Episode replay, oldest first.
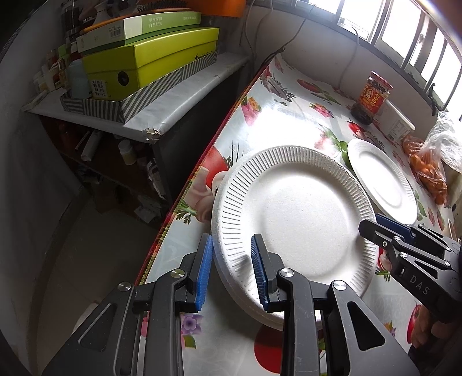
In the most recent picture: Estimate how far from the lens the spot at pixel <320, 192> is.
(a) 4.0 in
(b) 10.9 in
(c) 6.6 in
c

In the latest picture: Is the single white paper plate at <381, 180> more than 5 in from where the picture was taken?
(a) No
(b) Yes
b

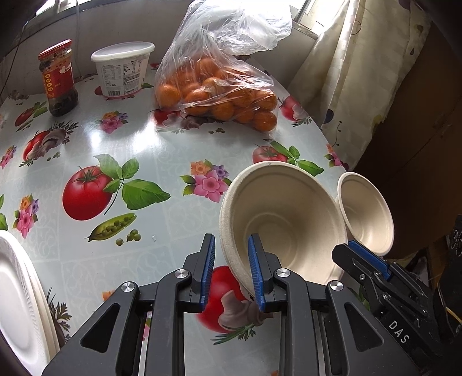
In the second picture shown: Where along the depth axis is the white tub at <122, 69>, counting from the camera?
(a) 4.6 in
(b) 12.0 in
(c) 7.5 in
c

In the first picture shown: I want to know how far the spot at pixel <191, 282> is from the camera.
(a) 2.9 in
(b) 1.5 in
a

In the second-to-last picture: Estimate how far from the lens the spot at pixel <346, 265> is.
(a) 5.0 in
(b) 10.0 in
a

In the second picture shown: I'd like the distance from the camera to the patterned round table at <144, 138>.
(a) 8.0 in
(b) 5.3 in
a

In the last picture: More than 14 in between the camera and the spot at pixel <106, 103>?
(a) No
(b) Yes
a

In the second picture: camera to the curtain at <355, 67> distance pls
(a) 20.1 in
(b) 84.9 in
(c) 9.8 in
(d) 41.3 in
c

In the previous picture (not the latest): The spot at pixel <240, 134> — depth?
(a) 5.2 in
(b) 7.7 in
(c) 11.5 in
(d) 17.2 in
b

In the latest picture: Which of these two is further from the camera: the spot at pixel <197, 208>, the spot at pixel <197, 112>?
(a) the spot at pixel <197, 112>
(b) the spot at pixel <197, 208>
a

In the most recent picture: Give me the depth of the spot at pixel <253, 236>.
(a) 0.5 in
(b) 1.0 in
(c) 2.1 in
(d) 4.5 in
d

